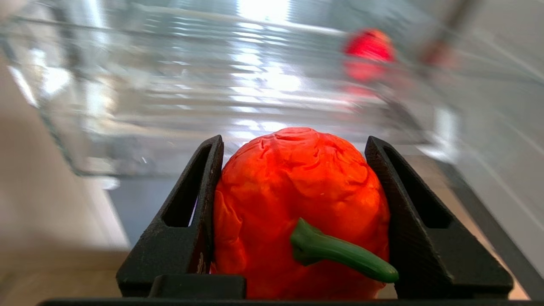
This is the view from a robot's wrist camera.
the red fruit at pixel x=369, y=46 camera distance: 0.456 m.
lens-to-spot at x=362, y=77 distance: 0.512 m.
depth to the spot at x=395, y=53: 0.477 m.
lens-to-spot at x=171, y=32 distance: 0.444 m.
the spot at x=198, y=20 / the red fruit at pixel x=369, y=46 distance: 0.290 m.
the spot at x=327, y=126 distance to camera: 0.486 m.
